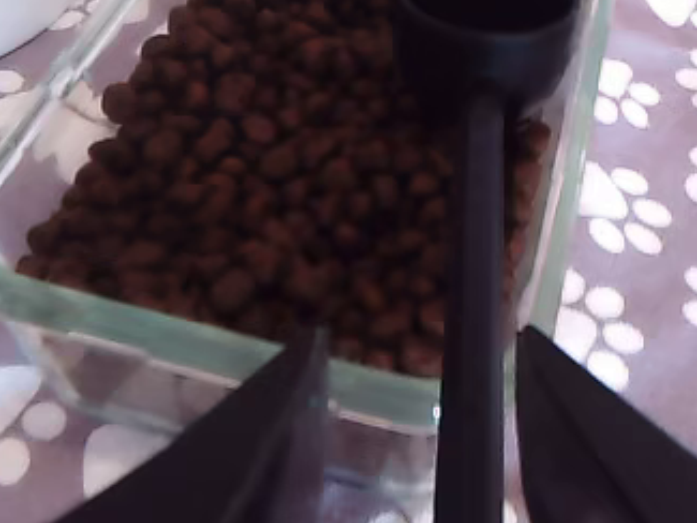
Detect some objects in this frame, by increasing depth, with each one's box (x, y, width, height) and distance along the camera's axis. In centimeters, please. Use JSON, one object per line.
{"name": "brown kibble", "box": [399, 337, 43, 40], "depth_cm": 18.4}
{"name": "brown kibble", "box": [418, 300, 28, 39], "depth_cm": 19.2}
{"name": "brown kibble", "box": [142, 129, 42, 38], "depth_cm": 21.9}
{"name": "brown kibble", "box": [195, 120, 39, 43], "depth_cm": 22.3}
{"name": "brown kibble", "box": [103, 84, 32, 40], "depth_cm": 22.5}
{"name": "brown kibble", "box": [259, 146, 39, 34], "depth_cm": 22.5}
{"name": "brown kibble", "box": [240, 116, 37, 30], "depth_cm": 23.0}

